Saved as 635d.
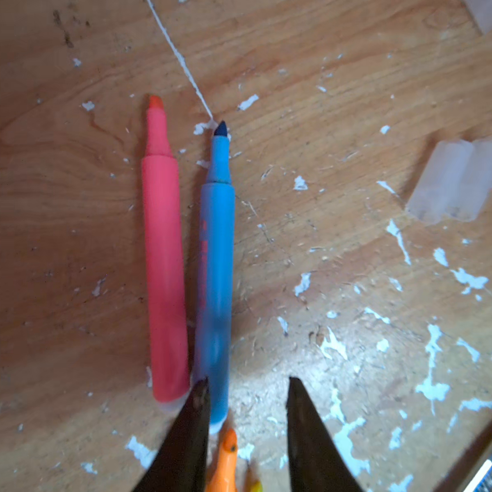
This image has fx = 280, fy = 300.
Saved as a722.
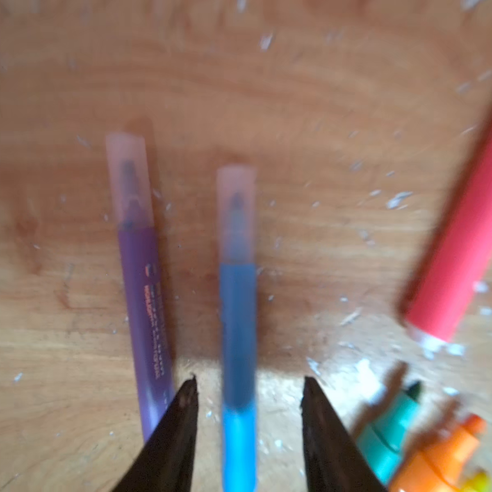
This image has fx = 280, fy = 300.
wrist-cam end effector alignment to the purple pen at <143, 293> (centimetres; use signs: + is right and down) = -4, -2
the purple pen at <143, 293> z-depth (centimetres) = 11
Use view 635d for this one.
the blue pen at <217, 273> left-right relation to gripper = left
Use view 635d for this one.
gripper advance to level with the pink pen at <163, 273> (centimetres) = 4
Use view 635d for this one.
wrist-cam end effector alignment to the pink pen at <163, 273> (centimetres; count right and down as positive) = -3, -2
